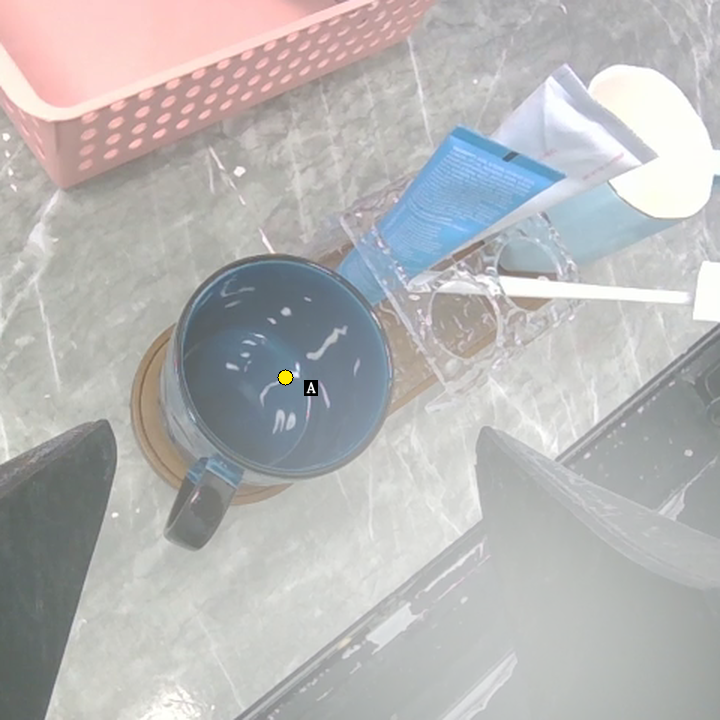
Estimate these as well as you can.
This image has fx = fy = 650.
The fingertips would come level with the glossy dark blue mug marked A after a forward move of 12 centimetres.
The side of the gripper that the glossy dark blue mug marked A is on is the left.
